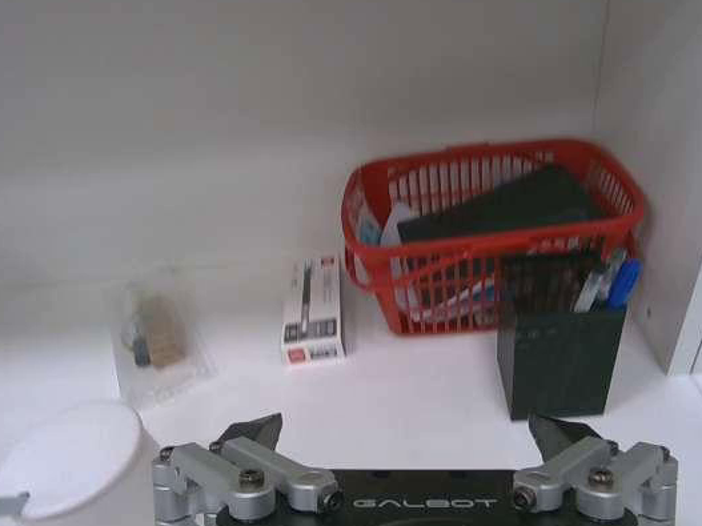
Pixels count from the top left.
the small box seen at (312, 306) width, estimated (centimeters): 5.7
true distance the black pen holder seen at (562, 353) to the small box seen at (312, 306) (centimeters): 25.1
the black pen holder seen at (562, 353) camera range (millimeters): 361
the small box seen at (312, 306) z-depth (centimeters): 51.7
